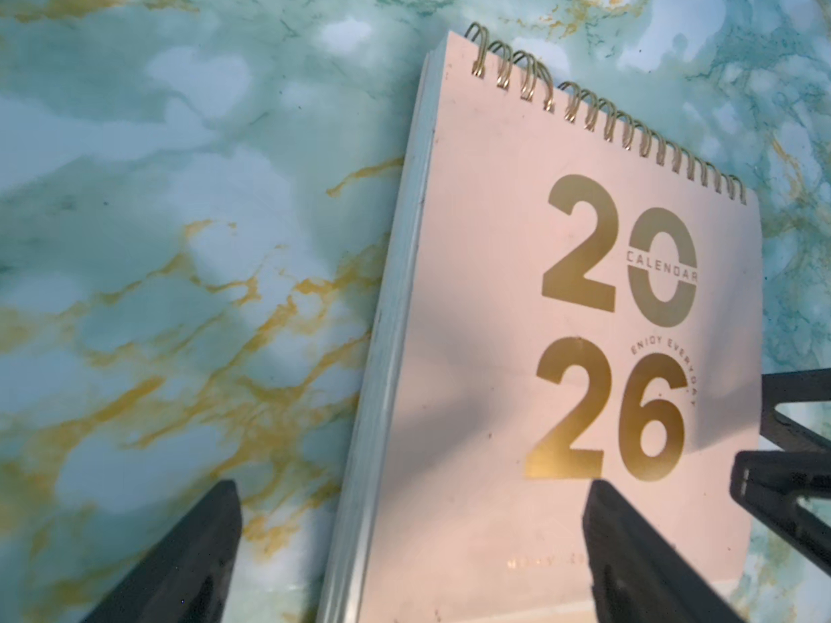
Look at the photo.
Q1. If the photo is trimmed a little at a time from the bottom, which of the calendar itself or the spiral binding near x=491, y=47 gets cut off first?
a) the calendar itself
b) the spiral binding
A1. a)

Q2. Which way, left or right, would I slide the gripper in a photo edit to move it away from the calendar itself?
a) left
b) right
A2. a)

